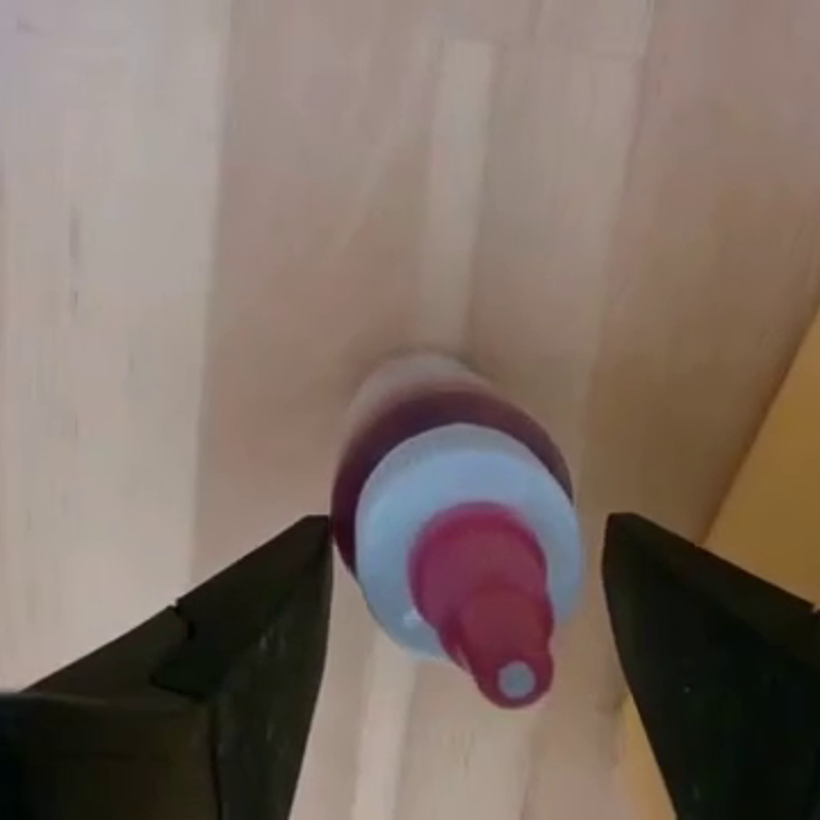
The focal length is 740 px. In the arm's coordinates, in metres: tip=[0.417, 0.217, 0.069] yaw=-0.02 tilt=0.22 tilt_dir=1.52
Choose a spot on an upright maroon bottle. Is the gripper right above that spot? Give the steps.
Upright maroon bottle: at (456, 538)
Where the gripper would land: (478, 547)
Error right in the image ~ -0.005 m
Error up in the image ~ 0.011 m
Image right, in the arm's axes = (cos(yaw), sin(yaw)) = (cos(-0.02), sin(-0.02)) = (1.000, -0.020)
Image up, in the arm's axes = (-sin(yaw), cos(yaw)) = (0.020, 1.000)
Move = error right * image right + error up * image up = -0.005 * (1.000, -0.020) + 0.011 * (0.020, 1.000) = (-0.005, 0.011) m
New position = tip + move = (0.417, 0.217) + (-0.005, 0.011) = (0.412, 0.228) m
Distance to move = sqrt((-0.005)**2 + 0.011**2) = 0.012 m
Lined up (within 0.02 m)? 0.012 < 0.02, so yes
